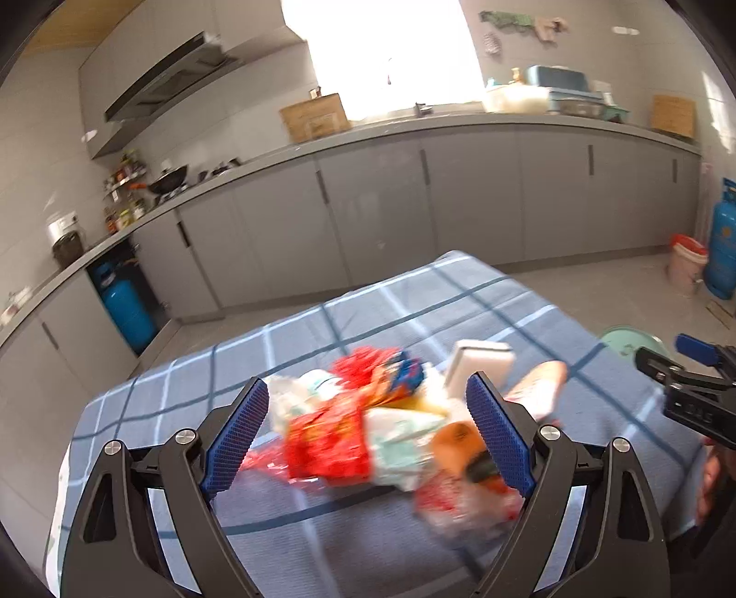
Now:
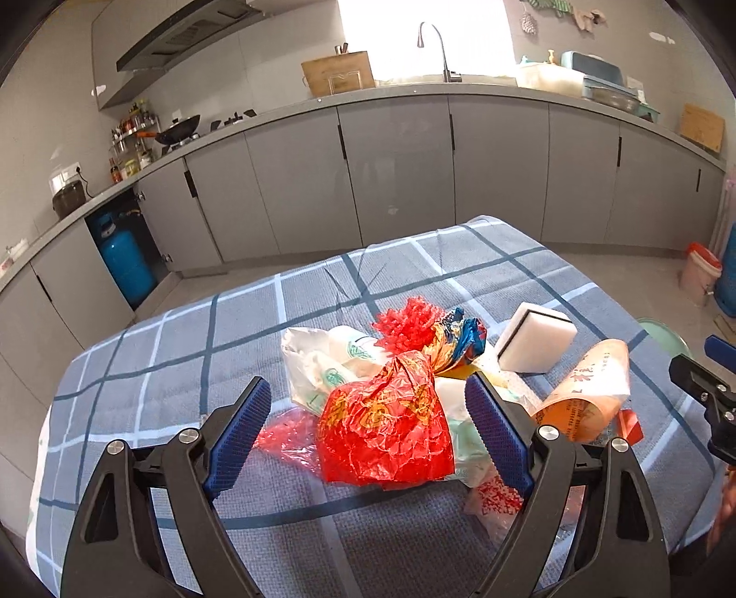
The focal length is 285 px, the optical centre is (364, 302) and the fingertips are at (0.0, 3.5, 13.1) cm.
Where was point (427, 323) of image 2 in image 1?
[370, 366]
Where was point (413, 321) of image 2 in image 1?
[359, 366]
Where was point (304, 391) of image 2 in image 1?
[280, 421]
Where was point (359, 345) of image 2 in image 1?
[320, 386]
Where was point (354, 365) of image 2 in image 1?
[312, 402]
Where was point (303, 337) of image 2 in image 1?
[279, 383]
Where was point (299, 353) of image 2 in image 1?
[277, 395]
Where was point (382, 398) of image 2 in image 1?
[319, 424]
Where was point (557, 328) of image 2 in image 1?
[493, 358]
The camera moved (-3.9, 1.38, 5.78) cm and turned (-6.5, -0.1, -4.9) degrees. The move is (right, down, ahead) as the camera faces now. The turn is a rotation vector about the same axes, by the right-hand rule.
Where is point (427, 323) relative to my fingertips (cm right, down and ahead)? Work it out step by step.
Same point in image 1: (370, 366)
Lens distortion: small
Without the rotation = (370, 366) rotated by (6.5, 0.1, 4.9) degrees = (366, 333)
Parallax in x = 366 - 427 = -61 px
Pixels from centre = 366 - 364 = 2 px
Depth = (focal length · move right - pixels from centre · move ahead) / parallax = (285 · (-3.9) - 2 · 5.78) / (-61) = (-1111.5 - 11.56) / (-61) = -1123.06 / (-61) = 18.4 cm
Right of the camera = (x - centre x) · depth / focal length = (427 - 364) · 18.4 / 285 = 4.1 cm
Down from the camera = (y - centre y) · depth / focal length = (323 - 302) · 18.4 / 285 = 1.4 cm
Offset = (right, down, depth) - fingertips = (4.1, 1.4, 18.4) - (0.0, 3.5, 13.1) = (4.1, -2.1, 5.3) cm
Is that point where the fingertips would close? no
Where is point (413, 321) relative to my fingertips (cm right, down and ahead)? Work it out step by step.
Same point in image 1: (359, 366)
Lens distortion: small
Without the rotation = (359, 366) rotated by (6.5, 0.1, 4.9) degrees = (356, 332)
Parallax in x = 356 - 413 = -57 px
Pixels from centre = 356 - 364 = -8 px
Depth = (focal length · move right - pixels from centre · move ahead) / parallax = (285 · (-3.9) - (-8) · 5.78) / (-57) = (-1111.5 - (-46.24)) / (-57) = -1065.26 / (-57) = 18.7 cm
Right of the camera = (x - centre x) · depth / focal length = (413 - 364) · 18.7 / 285 = 3.2 cm
Down from the camera = (y - centre y) · depth / focal length = (321 - 302) · 18.7 / 285 = 1.2 cm
Offset = (right, down, depth) - fingertips = (3.2, 1.2, 18.7) - (0.0, 3.5, 13.1) = (3.2, -2.3, 5.6) cm
Is that point where the fingertips would close? no
